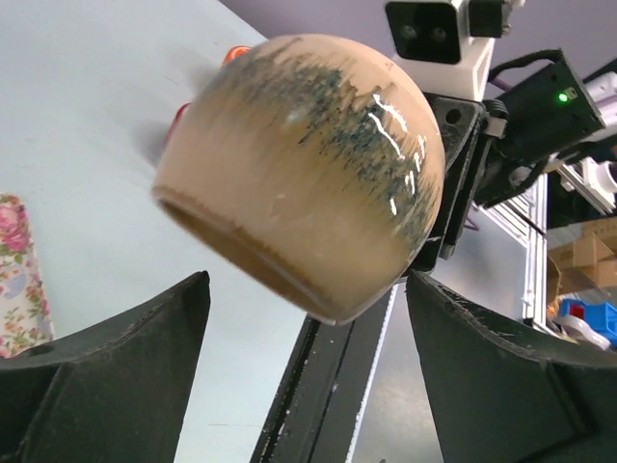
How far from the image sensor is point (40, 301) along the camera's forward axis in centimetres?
43.9

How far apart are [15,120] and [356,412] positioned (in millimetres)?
645

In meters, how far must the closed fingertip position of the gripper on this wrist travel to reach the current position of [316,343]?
0.48

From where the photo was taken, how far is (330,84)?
110 mm

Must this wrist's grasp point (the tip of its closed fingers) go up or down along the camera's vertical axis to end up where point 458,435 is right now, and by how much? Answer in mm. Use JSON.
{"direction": "down", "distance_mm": 35}

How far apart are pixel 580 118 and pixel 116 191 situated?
53.7 centimetres

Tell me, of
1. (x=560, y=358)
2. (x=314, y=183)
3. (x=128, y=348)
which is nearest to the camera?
(x=560, y=358)

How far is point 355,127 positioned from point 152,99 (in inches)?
23.56

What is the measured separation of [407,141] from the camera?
11.8 cm

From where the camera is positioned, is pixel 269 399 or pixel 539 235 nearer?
pixel 269 399

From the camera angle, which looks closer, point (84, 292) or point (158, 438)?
point (158, 438)

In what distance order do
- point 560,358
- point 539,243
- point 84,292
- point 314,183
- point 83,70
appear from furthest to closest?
point 539,243 > point 83,70 > point 84,292 > point 314,183 > point 560,358

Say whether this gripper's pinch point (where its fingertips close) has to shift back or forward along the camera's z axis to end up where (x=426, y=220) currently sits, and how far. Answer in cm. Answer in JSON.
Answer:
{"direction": "back", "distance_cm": 2.0}

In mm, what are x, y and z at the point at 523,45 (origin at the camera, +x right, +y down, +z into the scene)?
(419, -374, 740)

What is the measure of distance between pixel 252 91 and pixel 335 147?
0.03 m

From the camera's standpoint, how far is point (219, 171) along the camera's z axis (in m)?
0.11

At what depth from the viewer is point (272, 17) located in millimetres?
791

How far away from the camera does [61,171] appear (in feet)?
1.65

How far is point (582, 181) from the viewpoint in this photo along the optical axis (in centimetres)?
128.2

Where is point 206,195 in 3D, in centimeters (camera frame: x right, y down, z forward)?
(-3.0, -1.1, 10.7)

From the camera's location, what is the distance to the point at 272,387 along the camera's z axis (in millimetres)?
550

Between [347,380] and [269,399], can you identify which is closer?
[269,399]

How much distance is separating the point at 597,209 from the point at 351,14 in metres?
1.15

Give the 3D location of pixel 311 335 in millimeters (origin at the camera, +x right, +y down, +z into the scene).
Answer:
(0, 163, 610)

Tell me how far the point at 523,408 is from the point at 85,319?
0.51 m

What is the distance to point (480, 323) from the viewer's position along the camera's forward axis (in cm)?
9.1

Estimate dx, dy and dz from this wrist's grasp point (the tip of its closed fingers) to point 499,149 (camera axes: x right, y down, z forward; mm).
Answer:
(137, -79, 120)
